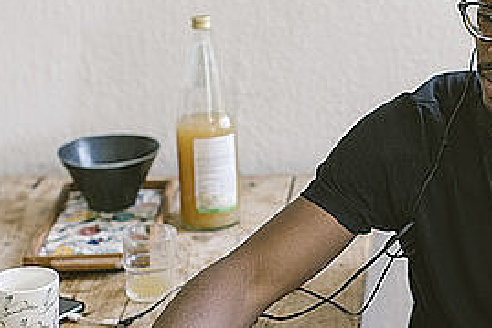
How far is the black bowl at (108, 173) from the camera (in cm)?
201.4
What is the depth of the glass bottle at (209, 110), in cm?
196.2
